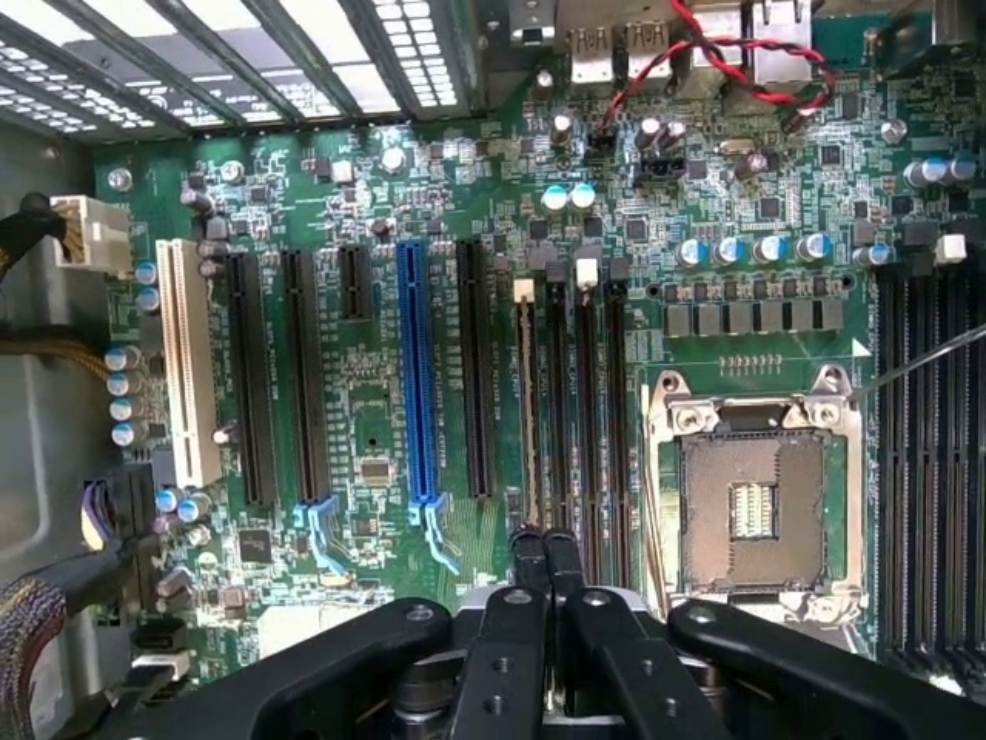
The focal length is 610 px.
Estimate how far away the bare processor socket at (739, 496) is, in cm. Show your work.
Real size ≈ 7.6 cm
Opposite edges: (647, 500), (861, 493)
Apparent size = √((861 − 647)² + (500 − 493)²) = 214 px
Depth = focal length × real size ÷ apparent size = 610 × 7.6 ÷ 214 = 21.7 cm
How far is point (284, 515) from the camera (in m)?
0.23
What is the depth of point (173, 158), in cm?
21.5
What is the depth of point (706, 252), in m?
0.21
